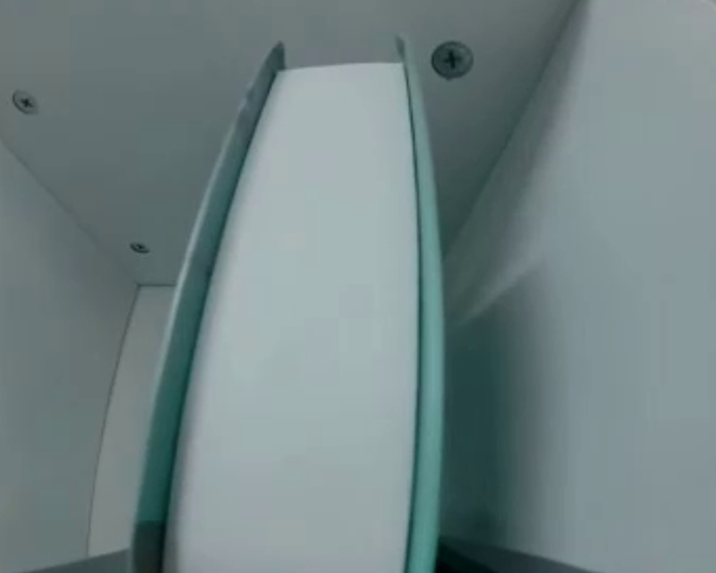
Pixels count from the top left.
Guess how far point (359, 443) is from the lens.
about 2 inches
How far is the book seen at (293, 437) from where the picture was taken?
about 2 inches
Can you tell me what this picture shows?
A thick book with teal covers stands with its white page edges facing the camera, surrounded by pale panels with a few screws in the one above.
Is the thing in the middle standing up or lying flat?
It is standing upright.
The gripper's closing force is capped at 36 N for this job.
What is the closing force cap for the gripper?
The closing force is capped at 36 N.
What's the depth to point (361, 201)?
about 3 inches
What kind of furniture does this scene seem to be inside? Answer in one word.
Shelf
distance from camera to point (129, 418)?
about 8 inches
